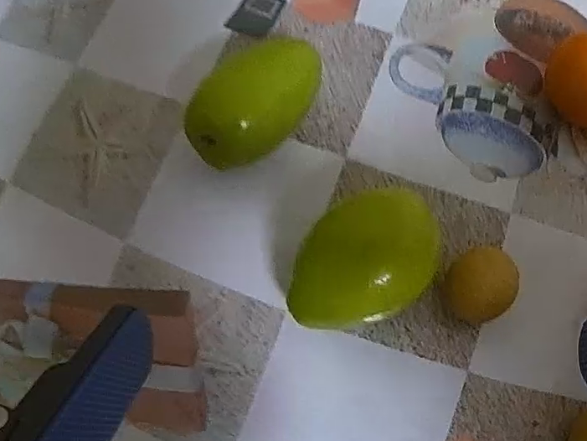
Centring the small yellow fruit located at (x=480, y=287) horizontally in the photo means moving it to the left.
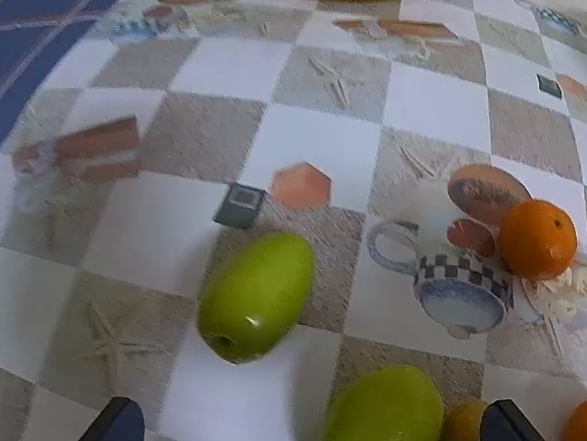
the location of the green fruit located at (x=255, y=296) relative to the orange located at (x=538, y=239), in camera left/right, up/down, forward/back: 120 millimeters left, 24 millimeters down and 16 millimeters back
